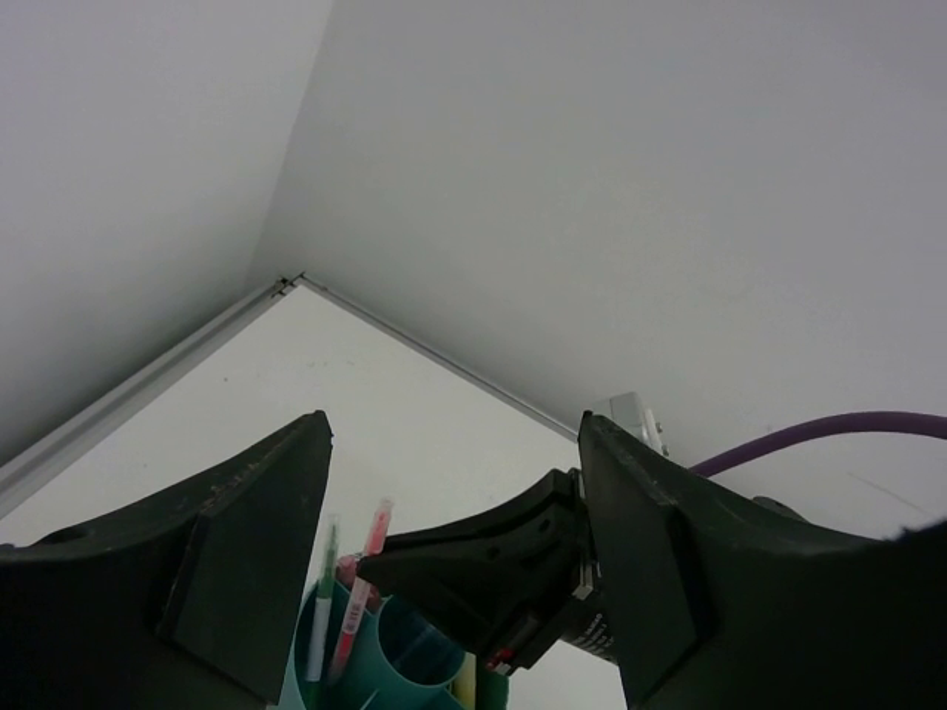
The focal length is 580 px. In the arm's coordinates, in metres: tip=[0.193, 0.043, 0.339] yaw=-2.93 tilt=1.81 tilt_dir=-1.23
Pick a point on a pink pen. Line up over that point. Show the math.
Pink pen: pixel (361, 583)
Spot straight below the gripper: below the image
Offset right in the image ≈ 0.040 m
Offset up in the image ≈ 0.089 m
Image right, in the arm's axes = (cos(yaw), sin(yaw)) = (cos(-2.93), sin(-2.93)) = (-0.978, -0.210)
Image up, in the arm's axes = (-sin(yaw), cos(yaw)) = (0.210, -0.978)
Move = offset right × image right + offset up × image up = 0.040 × (-0.978, -0.210) + 0.089 × (0.210, -0.978) = (-0.020, -0.095) m
Goal = tip + move = (0.193, 0.043) + (-0.020, -0.095) = (0.173, -0.052) m
Distance to move = √((-0.020)² + (-0.095)²) = 0.097 m
Lined up before moving (within 0.02 m)? 0.097 ≥ 0.02, so no
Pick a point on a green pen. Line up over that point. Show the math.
Green pen: pixel (321, 599)
Spot straight below the gripper: below the image
Offset right in the image ≈ 0.027 m
Offset up in the image ≈ 0.097 m
Image right, in the arm's axes = (cos(yaw), sin(yaw)) = (cos(-2.93), sin(-2.93)) = (-0.978, -0.210)
Image up, in the arm's axes = (-sin(yaw), cos(yaw)) = (0.210, -0.978)
Move = offset right × image right + offset up × image up = 0.027 × (-0.978, -0.210) + 0.097 × (0.210, -0.978) = (-0.006, -0.101) m
Goal = tip + move = (0.193, 0.043) + (-0.006, -0.101) = (0.187, -0.058) m
Distance to move = √((-0.006)² + (-0.101)²) = 0.101 m
Lined up before moving (within 0.02 m)? 0.101 ≥ 0.02, so no
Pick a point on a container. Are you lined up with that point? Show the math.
Container: pixel (407, 651)
Spot straight below the gripper: below the image
Offset right in the image ≈ 0.086 m
Offset up in the image ≈ 0.079 m
Image right, in the arm's axes = (cos(yaw), sin(yaw)) = (cos(-2.93), sin(-2.93)) = (-0.978, -0.210)
Image up, in the arm's axes = (-sin(yaw), cos(yaw)) = (0.210, -0.978)
Move = offset right × image right + offset up × image up = 0.086 × (-0.978, -0.210) + 0.079 × (0.210, -0.978) = (-0.068, -0.095) m
Goal = tip + move = (0.193, 0.043) + (-0.068, -0.095) = (0.125, -0.052) m
Distance to move = √((-0.068)² + (-0.095)²) = 0.117 m
Lined up (within 0.02 m)? 0.117 ≥ 0.02, so no
